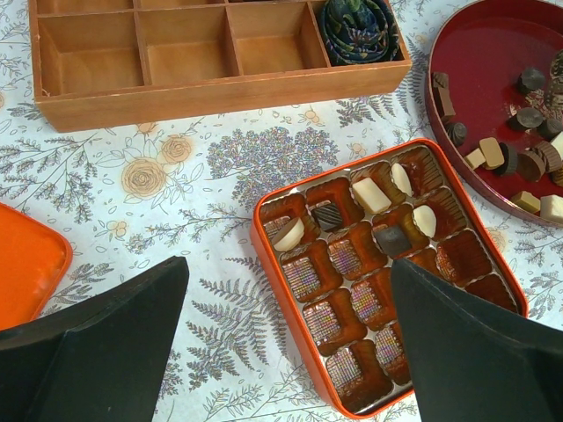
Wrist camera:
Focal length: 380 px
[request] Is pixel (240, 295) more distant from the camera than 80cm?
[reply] No.
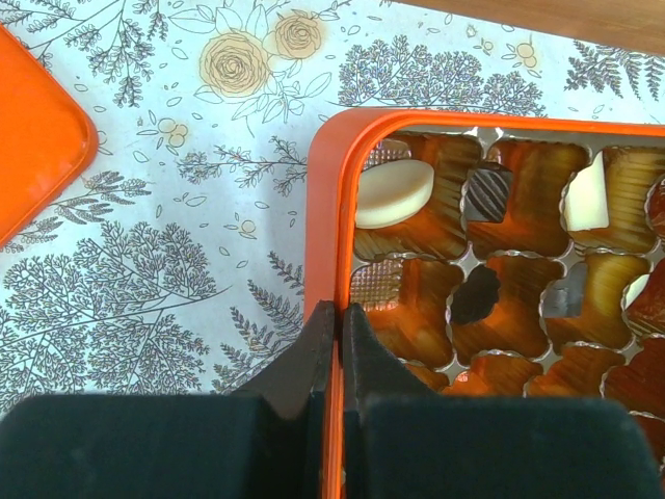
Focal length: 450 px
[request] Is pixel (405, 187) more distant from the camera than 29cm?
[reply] No.
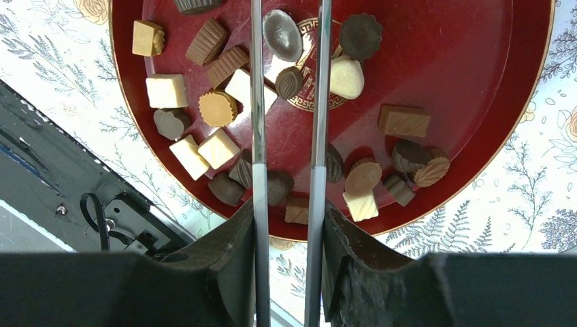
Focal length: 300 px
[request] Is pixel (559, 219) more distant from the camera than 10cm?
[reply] Yes.
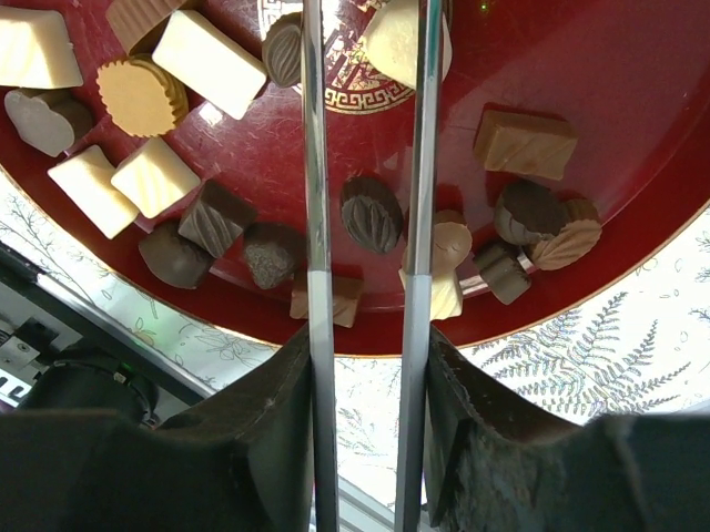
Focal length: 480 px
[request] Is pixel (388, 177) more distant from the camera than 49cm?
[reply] No.
